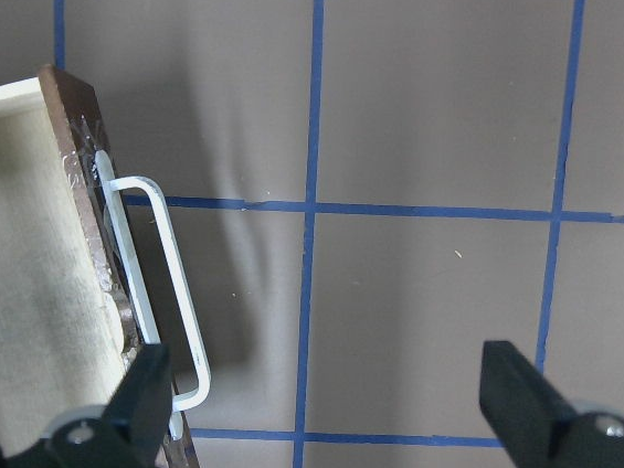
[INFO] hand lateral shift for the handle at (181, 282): left: 9.8 cm
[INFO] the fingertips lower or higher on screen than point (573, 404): higher
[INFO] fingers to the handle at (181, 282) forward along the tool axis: 23.1 cm
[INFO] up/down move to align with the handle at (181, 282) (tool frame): down: 5.0 cm
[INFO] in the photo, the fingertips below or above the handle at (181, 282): below
